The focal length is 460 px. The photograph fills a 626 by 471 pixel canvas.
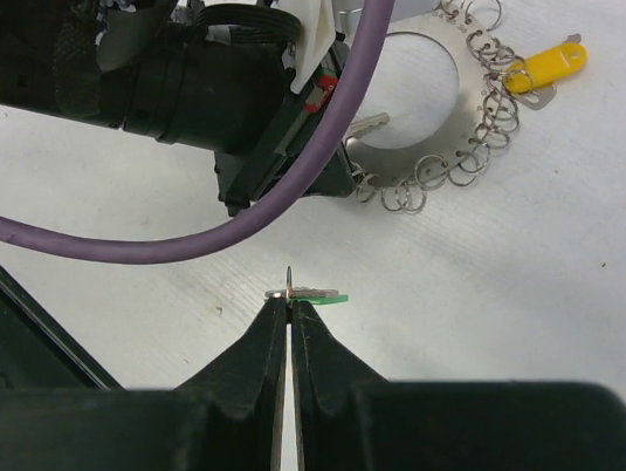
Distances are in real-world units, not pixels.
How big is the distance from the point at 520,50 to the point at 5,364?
501mm

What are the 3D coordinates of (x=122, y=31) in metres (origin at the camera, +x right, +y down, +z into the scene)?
(-0.062, -0.066, 0.148)

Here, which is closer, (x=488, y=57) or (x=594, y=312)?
(x=594, y=312)

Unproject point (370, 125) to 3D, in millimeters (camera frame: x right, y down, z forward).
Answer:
(41, -78, 334)

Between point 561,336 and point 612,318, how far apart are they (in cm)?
3.0

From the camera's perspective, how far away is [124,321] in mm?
380

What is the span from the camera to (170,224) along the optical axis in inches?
14.82

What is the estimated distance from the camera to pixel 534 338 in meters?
0.29

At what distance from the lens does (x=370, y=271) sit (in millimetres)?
323

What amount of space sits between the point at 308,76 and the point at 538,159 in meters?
0.18

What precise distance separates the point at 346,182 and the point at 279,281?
0.318 feet

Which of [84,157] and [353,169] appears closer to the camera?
[353,169]

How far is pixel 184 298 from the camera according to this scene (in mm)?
365

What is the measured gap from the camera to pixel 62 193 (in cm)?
41.5

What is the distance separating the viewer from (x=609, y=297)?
10.95 inches

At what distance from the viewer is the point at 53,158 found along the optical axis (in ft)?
1.39

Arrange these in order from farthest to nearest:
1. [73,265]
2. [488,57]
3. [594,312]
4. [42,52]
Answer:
[73,265] → [488,57] → [594,312] → [42,52]

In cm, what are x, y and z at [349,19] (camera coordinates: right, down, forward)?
(1.4, -8.4, 18.2)

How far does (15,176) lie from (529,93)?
449 millimetres

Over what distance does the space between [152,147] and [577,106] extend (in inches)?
12.48

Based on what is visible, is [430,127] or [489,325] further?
[430,127]

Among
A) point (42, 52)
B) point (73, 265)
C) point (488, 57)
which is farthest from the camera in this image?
point (73, 265)

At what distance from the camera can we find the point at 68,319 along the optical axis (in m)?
0.40
